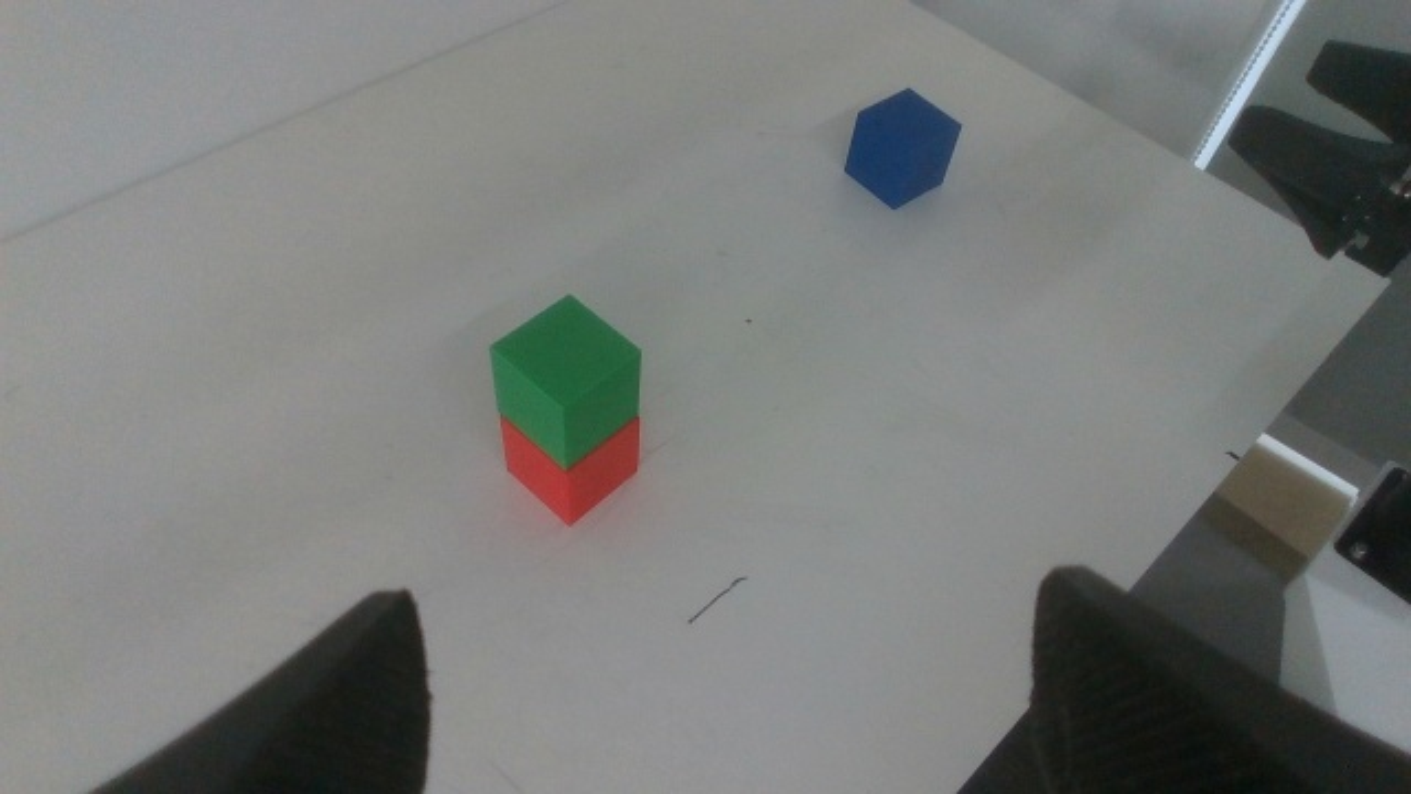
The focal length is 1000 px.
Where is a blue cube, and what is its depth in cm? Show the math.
Pixel: (905, 131)
Opposite edges: (870, 191), (930, 104)
Size in pixels = √((930 - 870)² + (191 - 104)²) = 106 px
True size ≈ 6.8 cm
Distance = focal length × true size / size in pixels = 1000 × 6.8 / 106 = 64.2 cm
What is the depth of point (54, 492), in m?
0.530
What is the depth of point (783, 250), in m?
0.661
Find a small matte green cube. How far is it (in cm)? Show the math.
Pixel: (565, 365)
Opposite edges: (524, 322), (609, 432)
Size in pixels = √((609 - 524)² + (432 - 322)²) = 139 px
True size ≈ 6.7 cm
Distance = focal length × true size / size in pixels = 1000 × 6.7 / 139 = 48.2 cm
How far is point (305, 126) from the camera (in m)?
0.723
